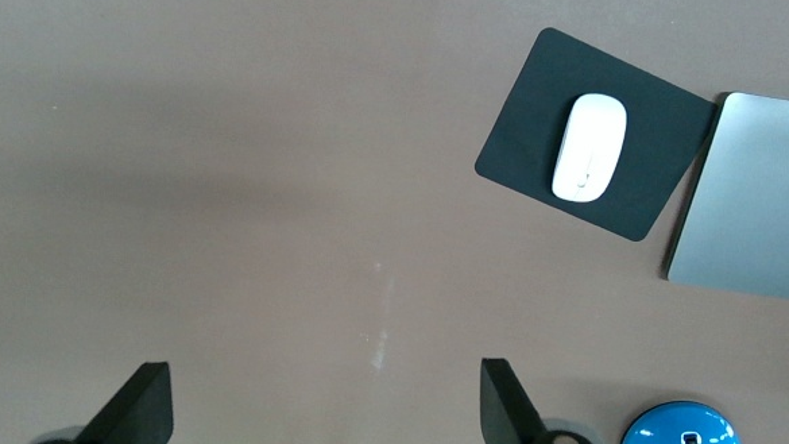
In the image from the wrist camera, what shift lines the gripper up on the white mouse located at (590, 153) (mm)?
Adjust 236 mm to the right and 50 mm up.
depth from camera for the white mouse located at (590, 153)
(Unit: mm)
517 mm from the camera.
